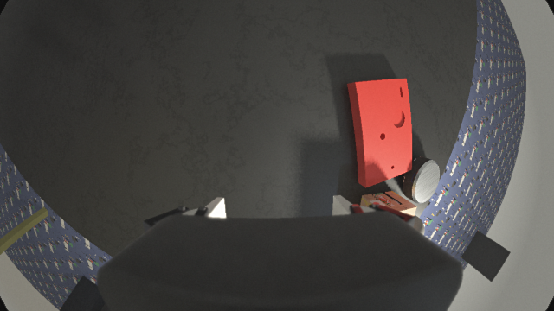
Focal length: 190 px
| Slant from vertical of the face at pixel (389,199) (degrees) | 0° |
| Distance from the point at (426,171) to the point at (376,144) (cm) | 12cm |
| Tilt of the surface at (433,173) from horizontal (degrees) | 0° |
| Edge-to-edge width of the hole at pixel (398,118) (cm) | 3cm |
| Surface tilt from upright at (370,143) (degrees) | 90° |
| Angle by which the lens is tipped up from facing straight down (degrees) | 16° |
